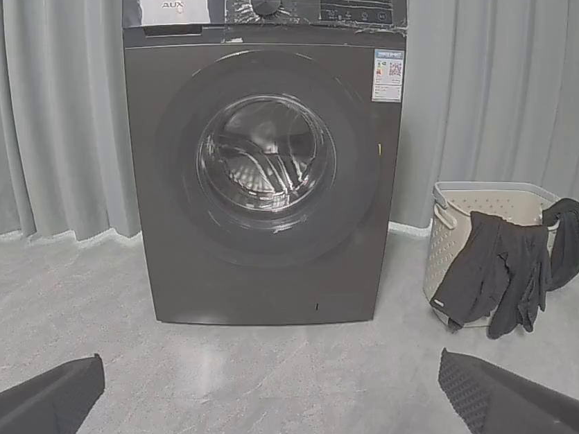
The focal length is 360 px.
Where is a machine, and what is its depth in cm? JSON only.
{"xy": [261, 89], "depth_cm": 72.5}
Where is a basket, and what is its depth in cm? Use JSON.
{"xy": [521, 204], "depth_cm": 100.1}
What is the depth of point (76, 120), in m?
1.25
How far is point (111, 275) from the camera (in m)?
1.16
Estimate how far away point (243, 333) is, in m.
0.92
